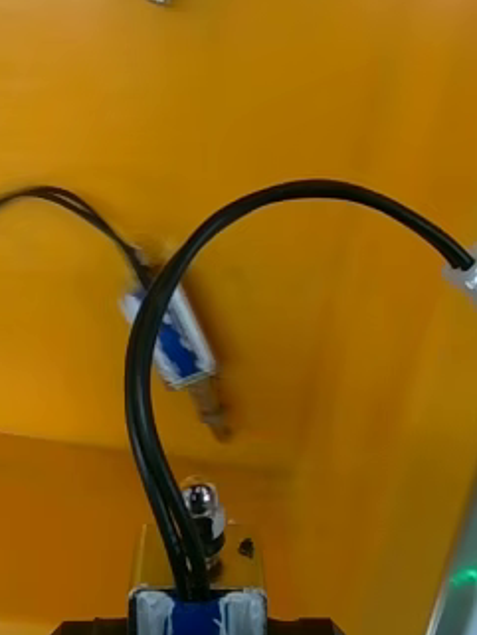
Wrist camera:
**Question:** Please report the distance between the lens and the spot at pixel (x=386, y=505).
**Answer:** Along the camera's viewing axis, the spot at pixel (x=386, y=505) is 15.9 centimetres out.

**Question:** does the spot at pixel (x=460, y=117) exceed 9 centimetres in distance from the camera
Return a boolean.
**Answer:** true

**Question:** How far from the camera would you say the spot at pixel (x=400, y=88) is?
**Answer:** The spot at pixel (x=400, y=88) lies at roughly 18.3 centimetres from the camera.

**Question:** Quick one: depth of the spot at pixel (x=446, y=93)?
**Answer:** Seen from the camera, the spot at pixel (x=446, y=93) lies at a depth of 15.3 centimetres.

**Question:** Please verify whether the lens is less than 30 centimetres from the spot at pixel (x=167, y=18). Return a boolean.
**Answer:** true

